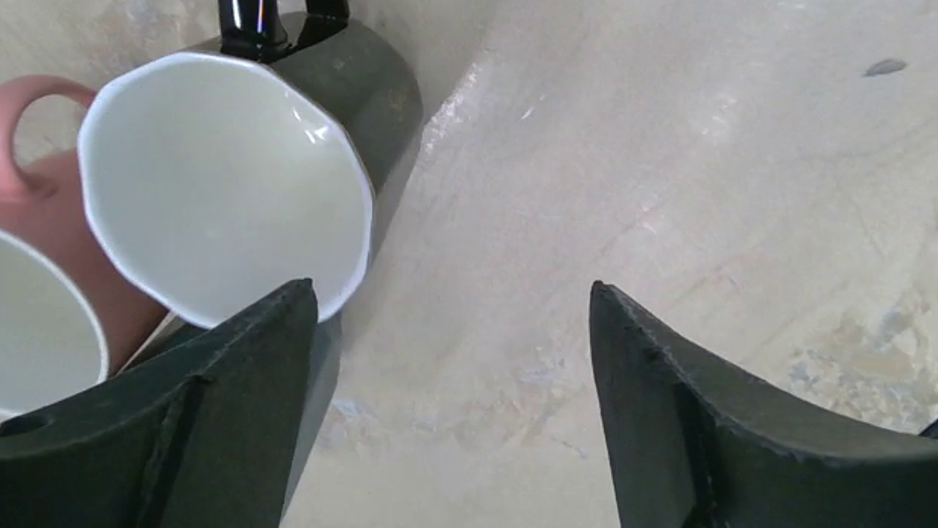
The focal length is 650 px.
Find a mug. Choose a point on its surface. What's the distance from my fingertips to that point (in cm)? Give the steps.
Where the fingertips would meet: pixel (451, 295), depth: about 14.8 cm
Mug: pixel (251, 136), depth: about 16.7 cm
Ahead = object depth - fingertip depth = 16.7 - 14.8 = 1.9 cm
Right of the fingertips: about -5.2 cm
Down from the fingertips: about -3.8 cm
Total distance = sqrt(ahead^2 + right^2 + down^2) = sqrt(1.9^2 + (-5.2)^2 + (-3.8)^2) = 6.7 cm
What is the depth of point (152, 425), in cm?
7.4
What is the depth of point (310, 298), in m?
0.142
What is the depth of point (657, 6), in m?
0.246
